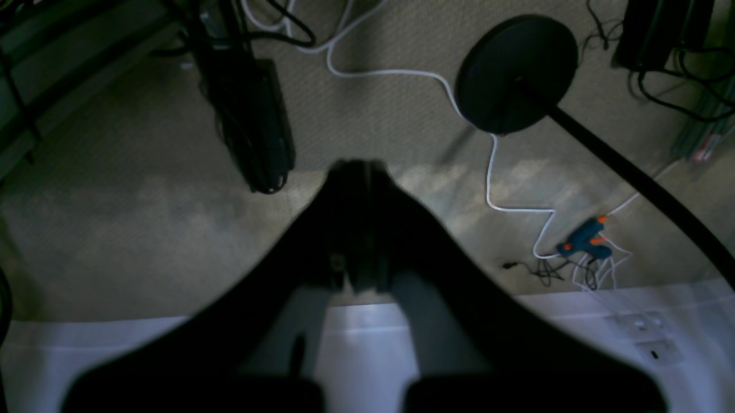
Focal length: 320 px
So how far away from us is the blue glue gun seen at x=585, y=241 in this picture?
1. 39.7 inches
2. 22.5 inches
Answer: 1. 39.7 inches
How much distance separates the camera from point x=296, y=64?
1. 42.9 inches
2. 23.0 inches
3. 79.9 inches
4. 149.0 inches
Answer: 2. 23.0 inches
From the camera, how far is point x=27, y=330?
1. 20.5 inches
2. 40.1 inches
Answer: 2. 40.1 inches
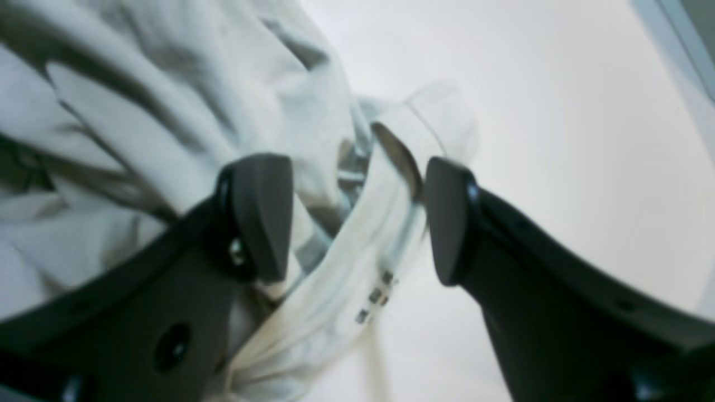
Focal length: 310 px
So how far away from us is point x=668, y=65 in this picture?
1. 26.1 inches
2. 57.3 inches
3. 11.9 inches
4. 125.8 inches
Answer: 3. 11.9 inches
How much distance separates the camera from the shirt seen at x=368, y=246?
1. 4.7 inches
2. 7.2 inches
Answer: 2. 7.2 inches
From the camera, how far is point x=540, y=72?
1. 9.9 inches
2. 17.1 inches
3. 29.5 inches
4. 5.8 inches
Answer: 1. 9.9 inches
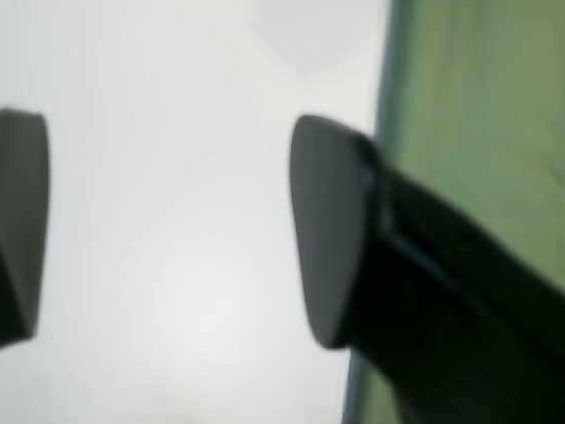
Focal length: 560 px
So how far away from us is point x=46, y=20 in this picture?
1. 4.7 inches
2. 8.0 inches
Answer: 2. 8.0 inches
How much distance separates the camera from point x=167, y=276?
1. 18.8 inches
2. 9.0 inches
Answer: 2. 9.0 inches
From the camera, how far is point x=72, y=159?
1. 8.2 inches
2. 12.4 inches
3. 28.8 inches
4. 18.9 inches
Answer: 1. 8.2 inches
